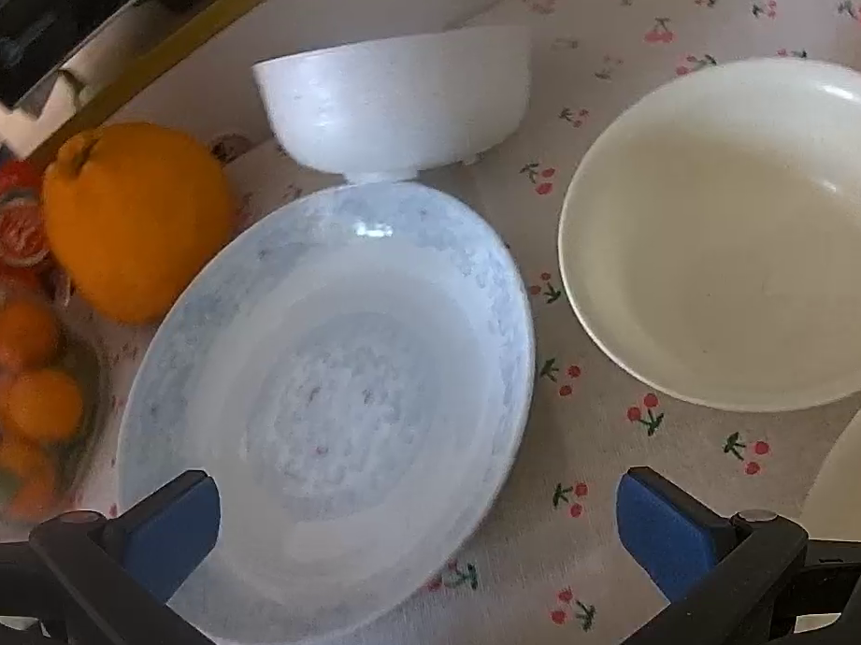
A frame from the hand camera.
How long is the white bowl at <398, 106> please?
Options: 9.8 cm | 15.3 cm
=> 9.8 cm
